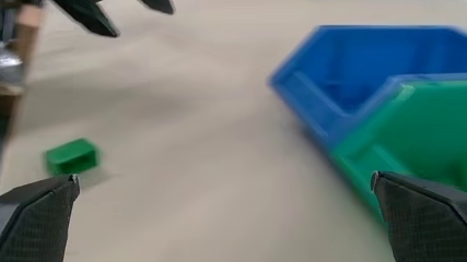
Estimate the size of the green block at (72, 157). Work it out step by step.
Actual span ≈ 3.3 cm
Opposite edges: (47, 167), (96, 149)
Apparent span = √((96 - 47)² + (167 - 149)²) = 52 px
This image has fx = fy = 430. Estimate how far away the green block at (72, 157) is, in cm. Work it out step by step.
Depth = focal length × actual span / apparent span = 430 × 3.3 / 52 = 27.3 cm
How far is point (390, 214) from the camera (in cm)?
9.6
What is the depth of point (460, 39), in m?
0.376
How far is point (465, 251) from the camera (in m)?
0.069
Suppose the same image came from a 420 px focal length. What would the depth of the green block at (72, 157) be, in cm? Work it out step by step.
Depth = focal length × actual span / apparent span = 420 × 3.3 / 52 = 26.7 cm
